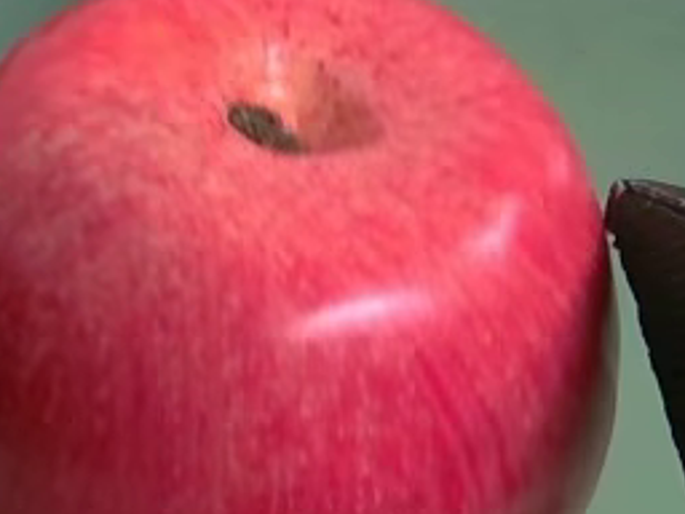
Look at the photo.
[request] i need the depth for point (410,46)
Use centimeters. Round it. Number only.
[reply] 11
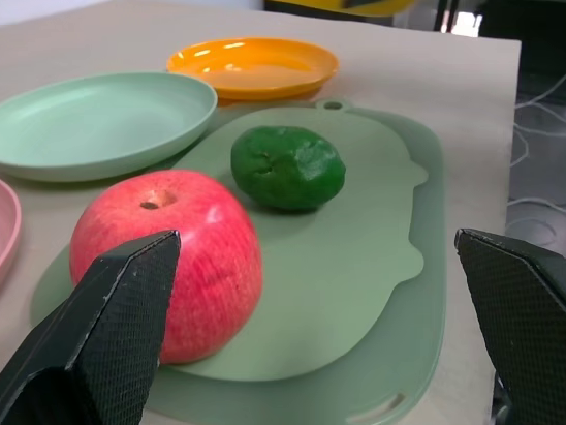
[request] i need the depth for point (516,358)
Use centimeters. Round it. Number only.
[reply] 8
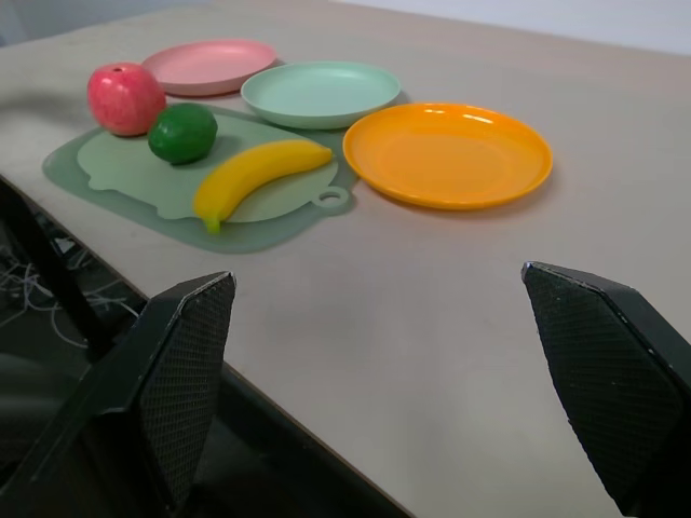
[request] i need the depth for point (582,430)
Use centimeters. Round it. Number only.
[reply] 8
